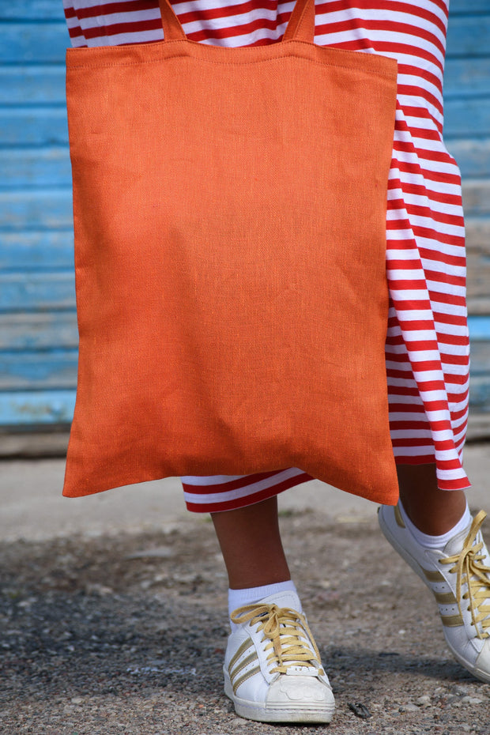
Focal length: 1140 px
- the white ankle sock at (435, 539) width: 7 cm.
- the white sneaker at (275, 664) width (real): 11 cm.
